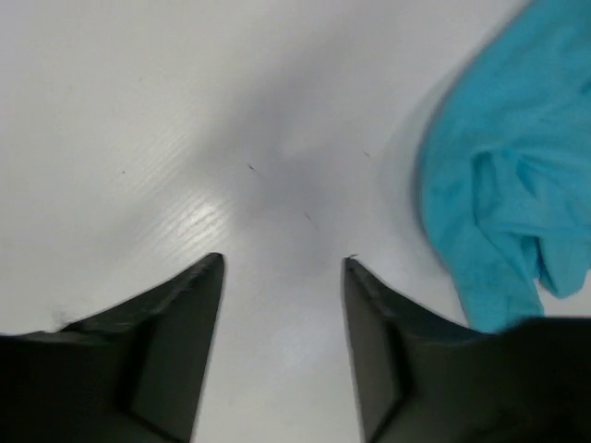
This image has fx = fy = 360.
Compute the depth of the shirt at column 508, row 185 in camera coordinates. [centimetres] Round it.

29 cm

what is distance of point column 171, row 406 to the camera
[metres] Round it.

0.10 m

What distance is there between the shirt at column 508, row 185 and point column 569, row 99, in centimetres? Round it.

8 cm

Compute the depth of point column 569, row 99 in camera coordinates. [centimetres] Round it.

28 cm

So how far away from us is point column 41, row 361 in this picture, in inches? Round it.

2 in

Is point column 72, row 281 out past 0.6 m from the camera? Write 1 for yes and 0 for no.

0

